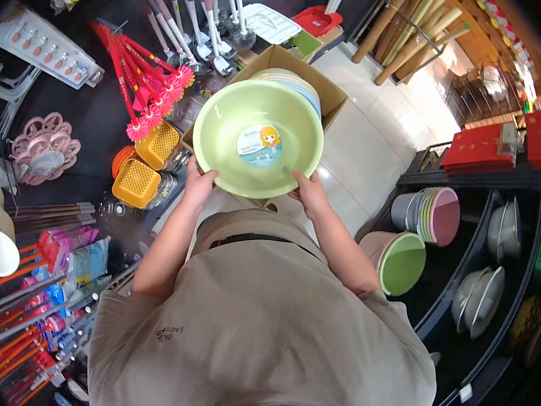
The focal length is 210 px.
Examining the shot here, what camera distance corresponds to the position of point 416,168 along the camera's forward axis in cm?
157.2

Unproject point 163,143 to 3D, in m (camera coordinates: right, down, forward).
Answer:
(-0.579, -0.329, 1.003)

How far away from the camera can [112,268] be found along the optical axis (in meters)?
1.083

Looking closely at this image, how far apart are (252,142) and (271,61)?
1.692ft

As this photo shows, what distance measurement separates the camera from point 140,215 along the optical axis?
1116 mm

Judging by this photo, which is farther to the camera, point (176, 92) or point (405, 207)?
point (405, 207)

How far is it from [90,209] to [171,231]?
0.813m

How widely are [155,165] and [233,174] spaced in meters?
0.664

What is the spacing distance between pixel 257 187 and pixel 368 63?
196.2 centimetres

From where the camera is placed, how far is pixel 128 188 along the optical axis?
3.168ft

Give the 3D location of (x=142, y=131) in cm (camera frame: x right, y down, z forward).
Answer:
(-47.3, -27.2, 64.0)

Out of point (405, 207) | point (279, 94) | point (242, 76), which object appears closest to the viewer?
point (279, 94)

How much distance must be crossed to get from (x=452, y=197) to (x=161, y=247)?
146.0 cm

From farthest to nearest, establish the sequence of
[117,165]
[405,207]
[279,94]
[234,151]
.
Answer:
1. [405,207]
2. [117,165]
3. [234,151]
4. [279,94]

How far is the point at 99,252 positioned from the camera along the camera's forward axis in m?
0.823

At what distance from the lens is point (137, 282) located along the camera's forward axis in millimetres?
322

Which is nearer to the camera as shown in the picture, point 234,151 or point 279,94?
point 279,94

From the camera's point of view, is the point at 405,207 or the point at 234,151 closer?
the point at 234,151

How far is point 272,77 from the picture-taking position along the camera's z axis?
632 millimetres

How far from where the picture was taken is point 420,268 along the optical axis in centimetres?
106.4

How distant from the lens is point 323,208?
18.41 inches

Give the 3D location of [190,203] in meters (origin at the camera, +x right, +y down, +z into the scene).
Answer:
(-0.169, 0.000, 0.419)

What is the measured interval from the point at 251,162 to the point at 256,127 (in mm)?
116
